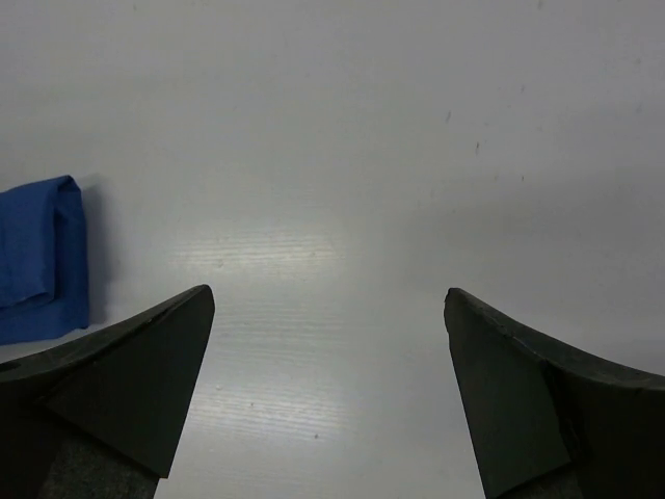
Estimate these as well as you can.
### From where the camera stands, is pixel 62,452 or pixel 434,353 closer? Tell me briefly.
Pixel 62,452 is nearer the lens.

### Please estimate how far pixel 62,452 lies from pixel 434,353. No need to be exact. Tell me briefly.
Looks like 28 cm.

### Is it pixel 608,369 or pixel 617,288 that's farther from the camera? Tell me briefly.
Pixel 617,288 is further.

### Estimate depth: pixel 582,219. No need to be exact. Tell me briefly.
Somewhere near 31 cm.

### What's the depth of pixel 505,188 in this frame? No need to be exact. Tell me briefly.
Somewhere near 32 cm.

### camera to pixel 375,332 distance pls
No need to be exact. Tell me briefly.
Somewhere near 33 cm.

